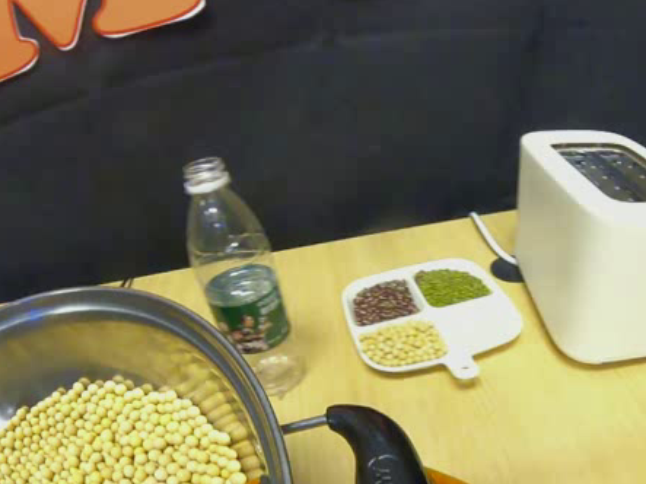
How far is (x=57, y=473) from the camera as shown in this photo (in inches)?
7.00

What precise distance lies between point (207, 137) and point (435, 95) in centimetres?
32.7

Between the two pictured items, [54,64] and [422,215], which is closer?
[54,64]

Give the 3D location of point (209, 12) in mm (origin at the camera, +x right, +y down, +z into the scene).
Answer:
(-150, -346, 535)

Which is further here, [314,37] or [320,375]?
[314,37]

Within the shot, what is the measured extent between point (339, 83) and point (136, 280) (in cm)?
42.0

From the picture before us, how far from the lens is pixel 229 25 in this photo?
21.64 inches

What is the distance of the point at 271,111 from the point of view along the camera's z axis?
2.035 ft

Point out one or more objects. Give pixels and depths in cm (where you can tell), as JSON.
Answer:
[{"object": "water bottle", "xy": [239, 277]}, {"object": "white toaster", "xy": [611, 242], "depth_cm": 28.0}]

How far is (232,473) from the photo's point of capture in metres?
0.168

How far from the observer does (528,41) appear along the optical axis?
22.80 inches

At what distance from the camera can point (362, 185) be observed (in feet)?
2.257

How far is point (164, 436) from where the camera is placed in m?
0.190

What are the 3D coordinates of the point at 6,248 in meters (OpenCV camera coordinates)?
(-0.545, 0.002, 0.670)

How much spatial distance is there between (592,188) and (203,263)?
29.9cm

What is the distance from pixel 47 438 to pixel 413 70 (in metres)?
0.626

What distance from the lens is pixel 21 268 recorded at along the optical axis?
2.270 feet
